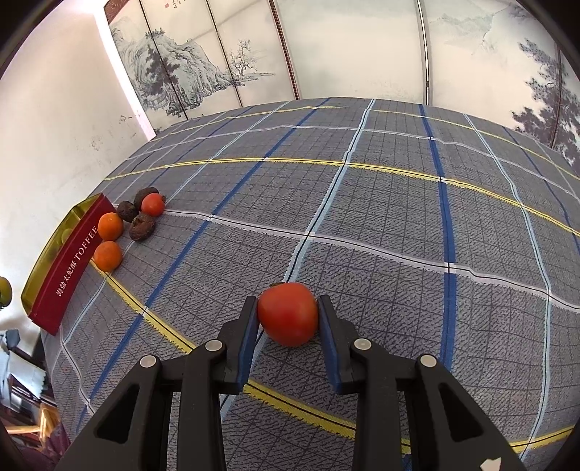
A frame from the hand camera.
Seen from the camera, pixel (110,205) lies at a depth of 0.271 m.
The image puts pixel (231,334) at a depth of 0.086 m.
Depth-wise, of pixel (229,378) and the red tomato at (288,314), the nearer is pixel (229,378).
